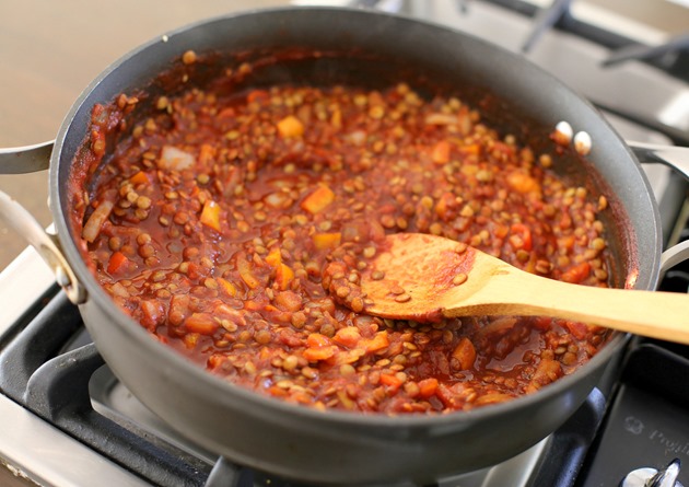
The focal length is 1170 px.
The chopped onion piece at column 96, row 221 width? [inches]
=> Around 0.3 in.
how long is the chopped onion piece at column 96, row 221 actually, not in the image
[inches]
=> Around 0.9 in.
